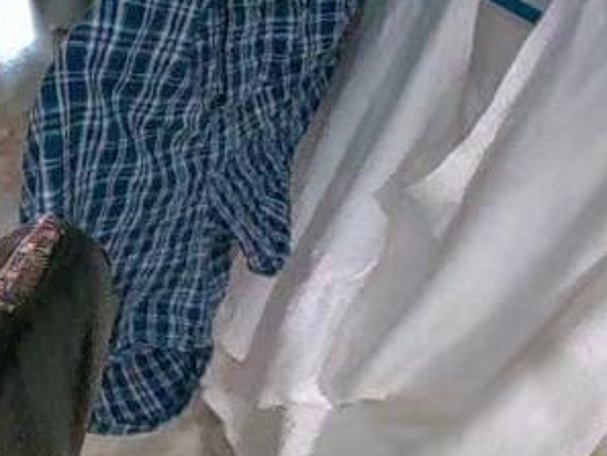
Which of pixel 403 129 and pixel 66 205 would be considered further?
pixel 403 129

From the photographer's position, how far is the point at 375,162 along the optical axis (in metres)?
0.63

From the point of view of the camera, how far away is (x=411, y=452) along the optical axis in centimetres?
63.4

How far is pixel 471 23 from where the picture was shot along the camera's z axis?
0.57 m

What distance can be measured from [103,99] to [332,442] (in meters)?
0.38

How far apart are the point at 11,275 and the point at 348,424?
2.101 ft

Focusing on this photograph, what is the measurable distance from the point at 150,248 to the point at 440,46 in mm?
246

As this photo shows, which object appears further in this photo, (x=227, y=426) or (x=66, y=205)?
(x=227, y=426)

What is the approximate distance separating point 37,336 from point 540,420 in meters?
0.53

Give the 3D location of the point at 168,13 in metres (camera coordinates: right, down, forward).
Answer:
(-0.073, -0.116, 0.452)

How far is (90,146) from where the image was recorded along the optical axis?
17.83 inches

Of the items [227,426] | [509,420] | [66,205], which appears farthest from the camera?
[227,426]

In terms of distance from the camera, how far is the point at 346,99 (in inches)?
25.23

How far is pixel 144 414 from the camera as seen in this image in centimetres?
59.6

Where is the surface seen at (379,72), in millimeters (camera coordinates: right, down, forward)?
(56, -115, 624)

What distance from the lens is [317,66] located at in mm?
581

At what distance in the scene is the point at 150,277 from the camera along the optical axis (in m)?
0.54

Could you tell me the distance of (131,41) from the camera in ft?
1.46

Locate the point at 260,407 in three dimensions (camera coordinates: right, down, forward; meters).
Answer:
(-0.040, 0.166, 0.757)

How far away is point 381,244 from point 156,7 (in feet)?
0.92

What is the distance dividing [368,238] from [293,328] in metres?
0.11

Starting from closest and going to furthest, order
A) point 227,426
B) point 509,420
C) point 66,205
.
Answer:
1. point 66,205
2. point 509,420
3. point 227,426

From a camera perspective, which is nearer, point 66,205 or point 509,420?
point 66,205
